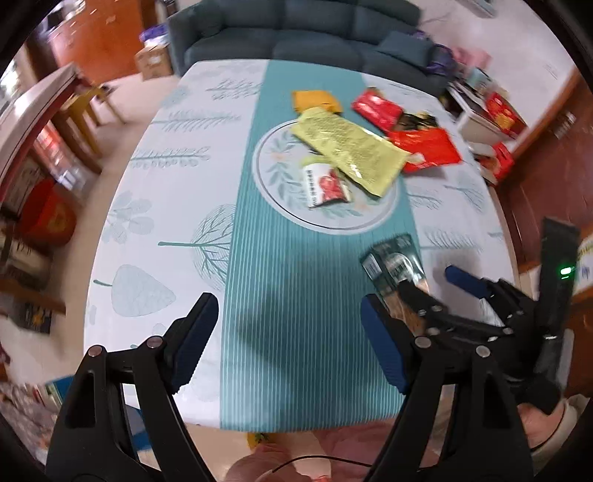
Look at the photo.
I want to know how far pixel (346, 240) is from the camera.
Answer:
28.5 cm
As seen in the photo, which lies farther from the camera: pixel (294, 102) or pixel (294, 45)?
Answer:
pixel (294, 45)
Which is further off, pixel (280, 184) or pixel (262, 346)?
Answer:
pixel (280, 184)
Q: distance between pixel (262, 346) and pixel (294, 102)?
Answer:
39.4 cm
What's the camera's distance to pixel (353, 189)?
Answer:
32.0 cm
Any idea how far pixel (280, 184) is from pixel (430, 164)?
Answer:
24.3 cm
